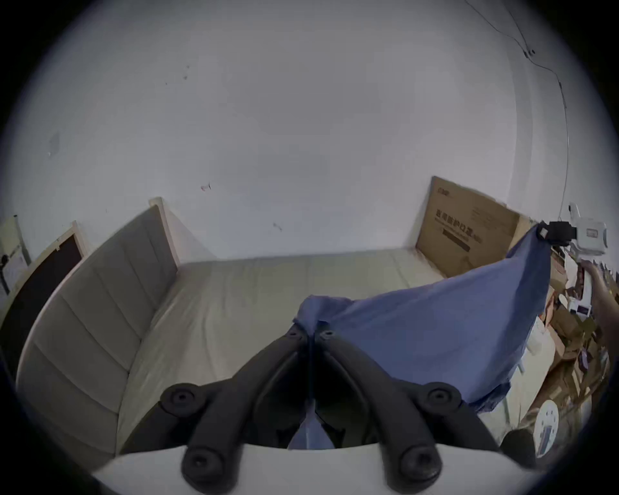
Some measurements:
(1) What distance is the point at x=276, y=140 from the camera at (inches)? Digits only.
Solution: 27.4
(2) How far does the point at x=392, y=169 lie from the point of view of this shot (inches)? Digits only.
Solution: 33.5
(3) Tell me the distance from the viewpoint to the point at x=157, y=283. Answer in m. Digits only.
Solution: 0.610
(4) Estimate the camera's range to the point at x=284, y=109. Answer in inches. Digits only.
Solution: 24.8
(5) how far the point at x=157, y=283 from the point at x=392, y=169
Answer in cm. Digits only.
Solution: 126.7
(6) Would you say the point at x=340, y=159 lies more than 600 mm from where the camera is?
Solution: yep
